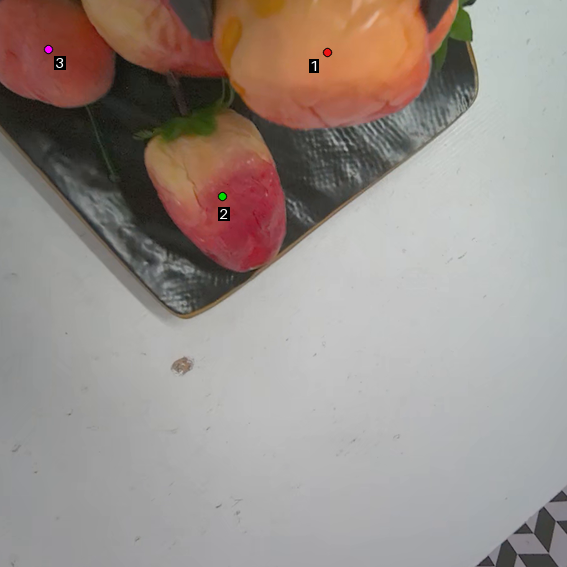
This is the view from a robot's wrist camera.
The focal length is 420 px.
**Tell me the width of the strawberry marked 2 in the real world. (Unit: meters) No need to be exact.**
0.05 metres

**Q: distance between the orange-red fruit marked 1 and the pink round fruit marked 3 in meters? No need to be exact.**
0.13 metres

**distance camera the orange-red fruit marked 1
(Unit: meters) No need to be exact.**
0.07 metres

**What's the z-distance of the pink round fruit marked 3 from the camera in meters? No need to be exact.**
0.15 metres

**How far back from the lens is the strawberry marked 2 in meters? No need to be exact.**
0.17 metres

